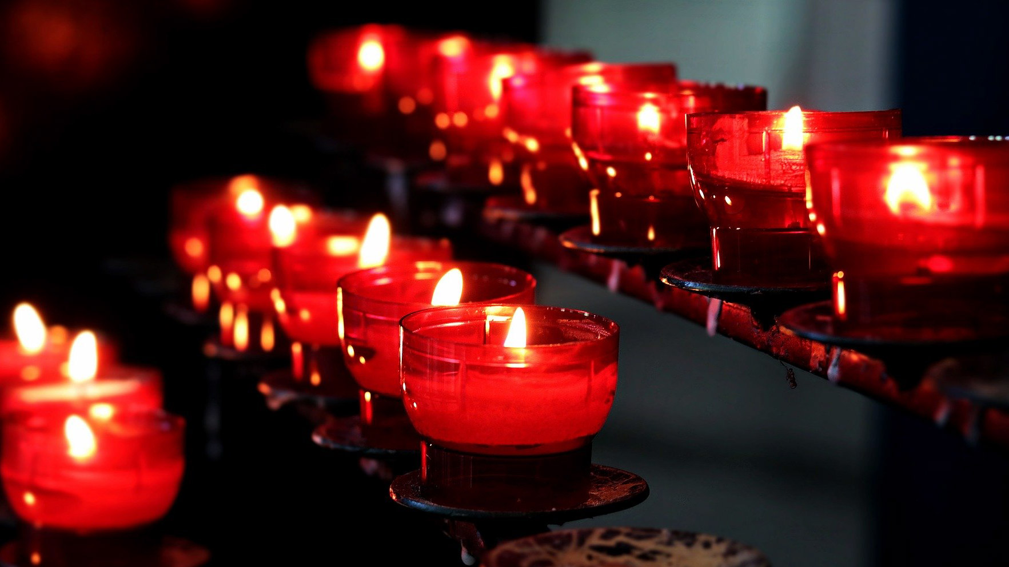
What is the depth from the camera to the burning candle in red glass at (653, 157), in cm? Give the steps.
Edges: (572, 106), (766, 106)
Real size parallel to the image plane ≈ 6.1 cm
Apparent size = 766 - 572 = 194 px
Focal length ≈ 3070 px
Depth = focal length * real size / apparent size = 3070 * 6.1 / 194 = 96.5 cm
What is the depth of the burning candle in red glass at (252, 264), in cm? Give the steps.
Edges: (260, 179), (231, 349)
Real size parallel to the image plane ≈ 6.8 cm
Apparent size = sqrt((260 - 231)^2 + (349 - 179)^2) = 172 px
Depth = focal length * real size / apparent size = 3070 * 6.8 / 172 = 121.4 cm
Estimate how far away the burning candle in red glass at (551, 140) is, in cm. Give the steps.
Edges: (504, 81), (674, 80)
Real size parallel to the image plane ≈ 5.9 cm
Apparent size = sqrt((674 - 504)^2 + (81 - 80)^2) = 170 px
Depth = focal length * real size / apparent size = 3070 * 5.9 / 170 = 106.5 cm
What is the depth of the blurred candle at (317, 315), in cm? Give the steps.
Edges: (272, 255), (451, 255)
Real size parallel to the image plane ≈ 6.1 cm
Apparent size = 451 - 272 = 179 px
Depth = focal length * real size / apparent size = 3070 * 6.1 / 179 = 104.6 cm
